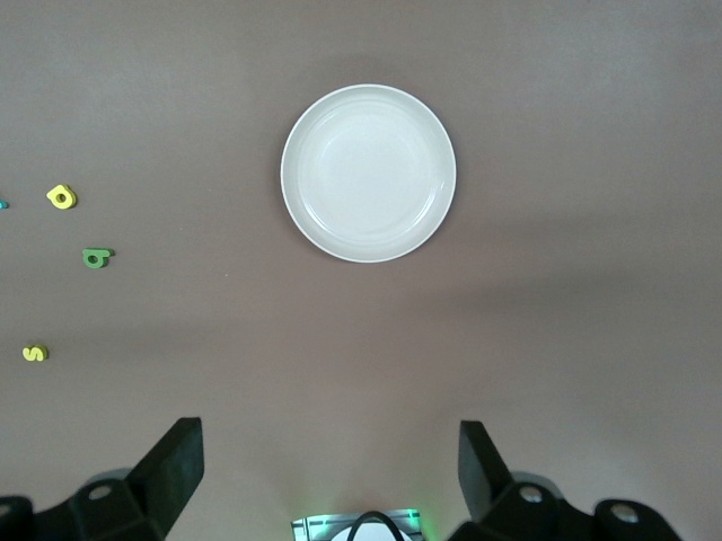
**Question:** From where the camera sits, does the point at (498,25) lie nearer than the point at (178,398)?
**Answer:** yes

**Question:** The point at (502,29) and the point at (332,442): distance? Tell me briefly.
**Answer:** Around 56.5 centimetres, point to point.

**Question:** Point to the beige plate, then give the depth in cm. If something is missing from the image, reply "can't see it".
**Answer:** (369,174), 50.8 centimetres

